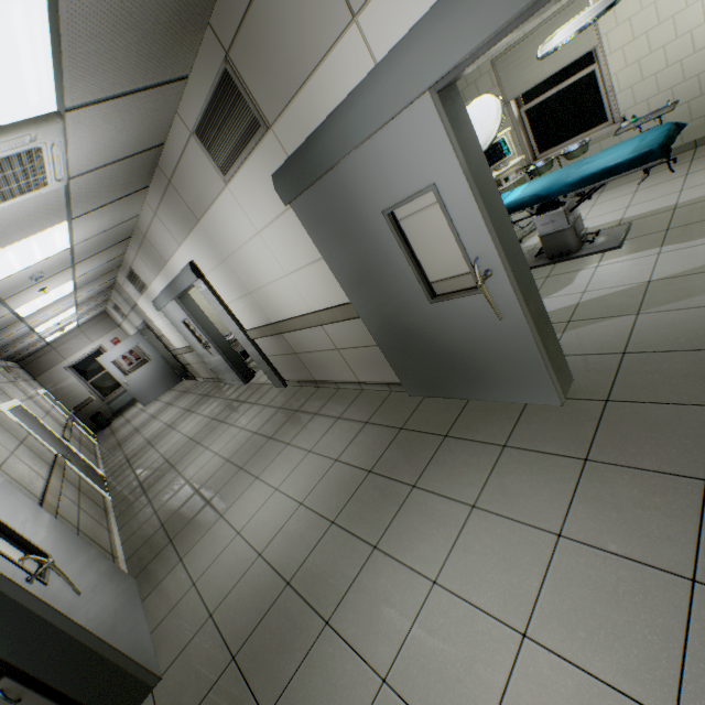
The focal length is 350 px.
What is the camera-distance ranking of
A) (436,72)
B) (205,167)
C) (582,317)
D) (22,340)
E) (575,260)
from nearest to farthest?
(436,72), (582,317), (205,167), (575,260), (22,340)

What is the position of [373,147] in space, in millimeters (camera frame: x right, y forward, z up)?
(127, 2092, 1219)

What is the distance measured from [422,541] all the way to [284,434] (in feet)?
8.49

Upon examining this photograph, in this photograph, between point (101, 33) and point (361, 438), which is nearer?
point (101, 33)

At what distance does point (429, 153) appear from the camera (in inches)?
75.5

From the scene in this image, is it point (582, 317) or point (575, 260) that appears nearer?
point (582, 317)

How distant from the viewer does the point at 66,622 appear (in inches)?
83.5

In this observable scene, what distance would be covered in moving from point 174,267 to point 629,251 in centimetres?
605

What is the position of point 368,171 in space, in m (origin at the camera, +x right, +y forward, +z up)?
(0.10, 2.22, 1.14)

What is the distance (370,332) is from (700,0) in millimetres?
5495

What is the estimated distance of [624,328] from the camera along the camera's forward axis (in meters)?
2.75

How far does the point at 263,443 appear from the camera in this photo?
456 centimetres

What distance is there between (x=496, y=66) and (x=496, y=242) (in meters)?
5.41

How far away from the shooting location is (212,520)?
3.71 metres

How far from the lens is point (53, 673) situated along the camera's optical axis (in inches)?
82.0

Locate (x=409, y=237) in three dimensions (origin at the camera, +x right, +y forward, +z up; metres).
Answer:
(0.39, 2.45, 0.80)

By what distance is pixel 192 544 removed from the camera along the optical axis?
354 centimetres

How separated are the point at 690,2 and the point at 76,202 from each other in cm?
721

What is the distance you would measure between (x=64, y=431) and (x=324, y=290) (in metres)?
7.68

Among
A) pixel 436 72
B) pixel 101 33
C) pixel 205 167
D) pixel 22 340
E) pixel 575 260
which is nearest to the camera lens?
pixel 436 72

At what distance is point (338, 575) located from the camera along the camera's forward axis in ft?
7.62

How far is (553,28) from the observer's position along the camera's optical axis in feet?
16.0

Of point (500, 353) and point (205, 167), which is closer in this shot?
point (500, 353)
